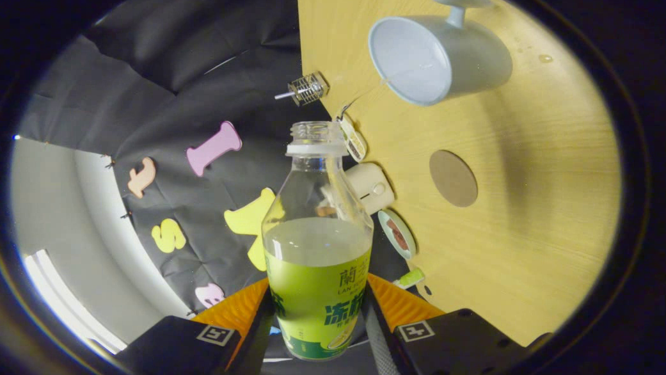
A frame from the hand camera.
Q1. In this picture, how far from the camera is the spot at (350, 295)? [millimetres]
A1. Around 99 millimetres

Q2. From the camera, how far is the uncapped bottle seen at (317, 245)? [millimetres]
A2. Around 88 millimetres

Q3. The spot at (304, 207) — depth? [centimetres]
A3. Around 9.4 centimetres

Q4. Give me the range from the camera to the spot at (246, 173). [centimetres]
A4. Around 75.7 centimetres

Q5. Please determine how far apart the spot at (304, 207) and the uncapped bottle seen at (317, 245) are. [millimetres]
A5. Around 21 millimetres

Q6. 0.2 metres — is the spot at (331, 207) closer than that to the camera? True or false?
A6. True

